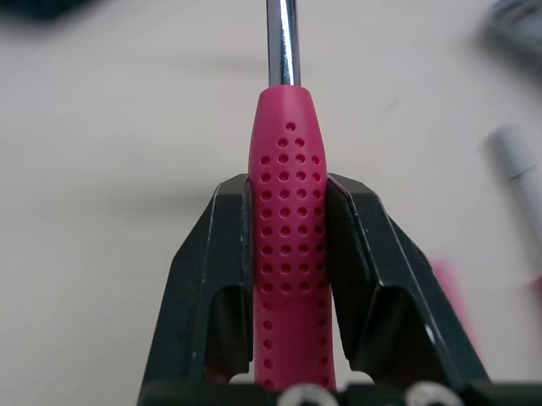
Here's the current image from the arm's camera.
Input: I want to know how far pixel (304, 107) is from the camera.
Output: Approx. 88 mm.
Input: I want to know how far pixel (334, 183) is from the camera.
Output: Approx. 81 mm.
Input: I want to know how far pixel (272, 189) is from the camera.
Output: Approx. 82 mm.
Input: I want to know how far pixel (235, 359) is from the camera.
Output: Approx. 65 mm.
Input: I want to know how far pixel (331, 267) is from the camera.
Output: Approx. 79 mm.
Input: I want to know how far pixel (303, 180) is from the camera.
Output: Approx. 82 mm.
